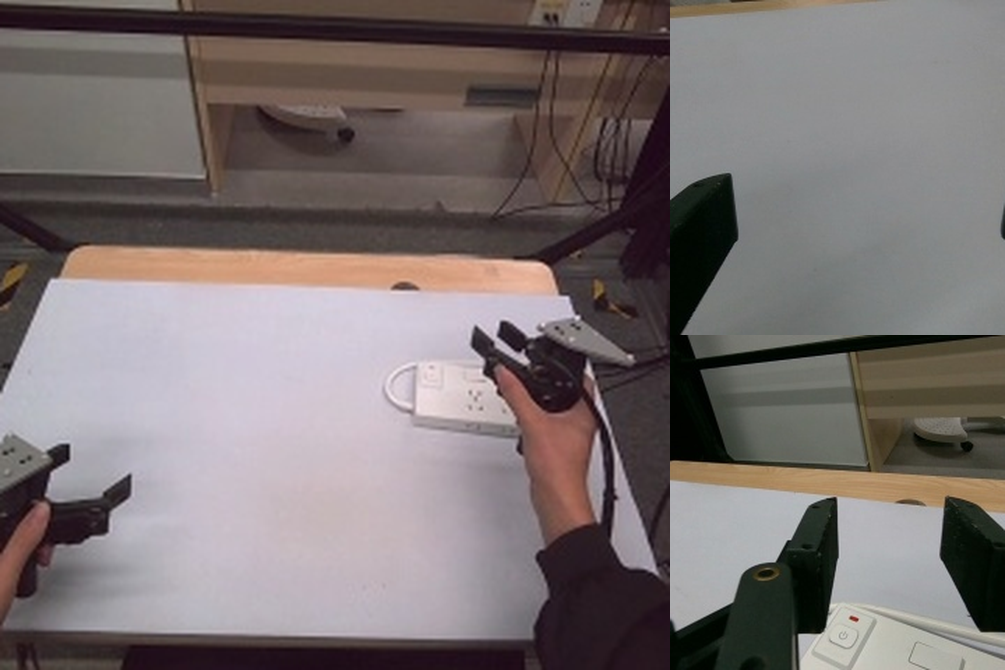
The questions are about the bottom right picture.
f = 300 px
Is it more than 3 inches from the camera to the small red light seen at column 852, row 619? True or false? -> True.
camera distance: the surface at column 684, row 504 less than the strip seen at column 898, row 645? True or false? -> False.
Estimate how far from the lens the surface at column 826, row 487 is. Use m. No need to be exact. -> 0.45 metres.
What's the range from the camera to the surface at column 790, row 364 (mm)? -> 1388 millimetres.
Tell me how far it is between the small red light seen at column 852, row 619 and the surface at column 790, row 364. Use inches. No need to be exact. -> 55 inches.
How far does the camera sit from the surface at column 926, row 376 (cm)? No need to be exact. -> 125 centimetres.
